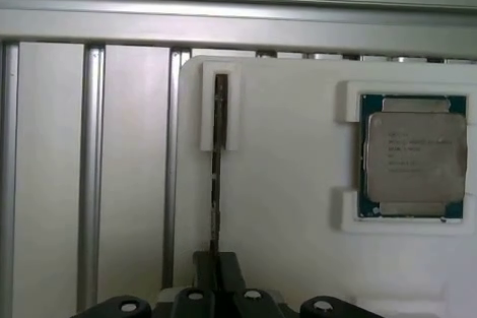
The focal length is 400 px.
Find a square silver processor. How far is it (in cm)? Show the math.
Location: (415, 150)
Endpoints: (412, 214), (417, 112)
Span in the image = sqrt((417 - 412)^2 + (214 - 112)^2) = 102 px
Real span ≈ 4.3 cm
Distance = focal length * real span / span in the image = 400 * 4.3 / 102 = 16.9 cm
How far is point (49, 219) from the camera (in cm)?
18.4
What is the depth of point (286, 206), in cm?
17.7
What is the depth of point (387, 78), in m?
0.176
